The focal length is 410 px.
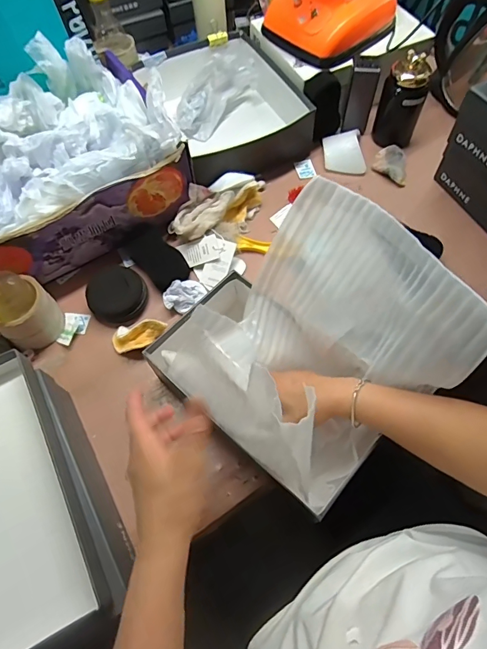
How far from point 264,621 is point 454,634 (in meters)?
0.265

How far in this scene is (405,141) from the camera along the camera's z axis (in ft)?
2.563

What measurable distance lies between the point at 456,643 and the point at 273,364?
1.168 feet

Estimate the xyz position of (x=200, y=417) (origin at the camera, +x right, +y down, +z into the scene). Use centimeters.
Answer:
(-3.5, 7.6, 33.5)

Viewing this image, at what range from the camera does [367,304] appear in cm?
48.5

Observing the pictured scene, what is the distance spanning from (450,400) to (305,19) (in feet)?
2.279

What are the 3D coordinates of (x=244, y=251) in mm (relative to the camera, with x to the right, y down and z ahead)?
(3, -127, 711)

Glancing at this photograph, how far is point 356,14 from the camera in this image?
2.393ft

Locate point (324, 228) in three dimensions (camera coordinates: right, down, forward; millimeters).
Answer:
(97, -116, 495)

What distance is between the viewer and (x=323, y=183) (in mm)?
467

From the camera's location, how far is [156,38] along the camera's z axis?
938mm

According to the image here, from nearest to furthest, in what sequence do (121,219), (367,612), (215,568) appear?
1. (367,612)
2. (215,568)
3. (121,219)

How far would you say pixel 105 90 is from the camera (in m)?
0.708

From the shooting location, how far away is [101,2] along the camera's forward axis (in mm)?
779

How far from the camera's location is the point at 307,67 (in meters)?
0.743

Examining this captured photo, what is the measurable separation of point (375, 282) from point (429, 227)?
33.3 centimetres

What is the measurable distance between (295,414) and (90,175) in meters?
0.445

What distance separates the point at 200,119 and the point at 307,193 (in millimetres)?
452

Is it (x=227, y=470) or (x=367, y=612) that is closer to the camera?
(x=367, y=612)

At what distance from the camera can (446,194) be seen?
2.435ft

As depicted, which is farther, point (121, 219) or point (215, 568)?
point (121, 219)

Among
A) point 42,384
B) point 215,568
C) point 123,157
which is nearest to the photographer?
point 215,568

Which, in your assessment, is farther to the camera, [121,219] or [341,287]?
[121,219]
